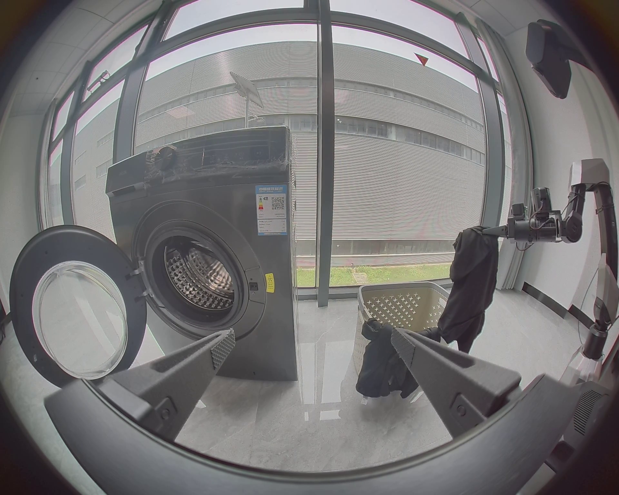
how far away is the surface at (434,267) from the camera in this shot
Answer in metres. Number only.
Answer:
1.18
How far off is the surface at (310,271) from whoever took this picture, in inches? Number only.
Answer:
44
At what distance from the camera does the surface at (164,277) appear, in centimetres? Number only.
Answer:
45
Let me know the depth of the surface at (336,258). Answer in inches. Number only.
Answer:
44
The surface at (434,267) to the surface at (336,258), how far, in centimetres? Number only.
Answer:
86
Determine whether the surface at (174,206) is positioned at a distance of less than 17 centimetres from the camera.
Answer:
Nope.
